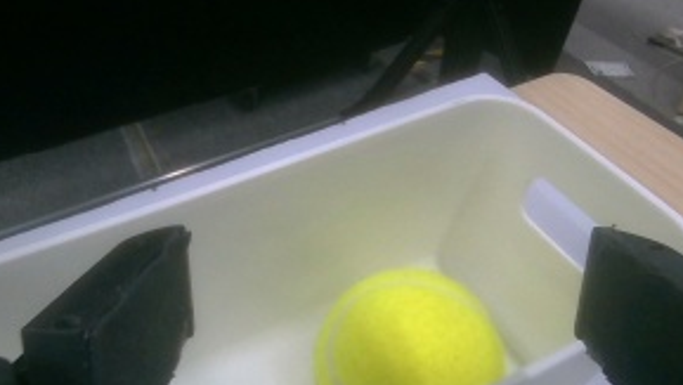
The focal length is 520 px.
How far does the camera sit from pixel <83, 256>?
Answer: About 5.9 inches
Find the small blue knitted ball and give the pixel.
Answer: Not found
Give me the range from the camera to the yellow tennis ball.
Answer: About 6.8 inches
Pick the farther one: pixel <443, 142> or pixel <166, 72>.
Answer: Pixel <166, 72>
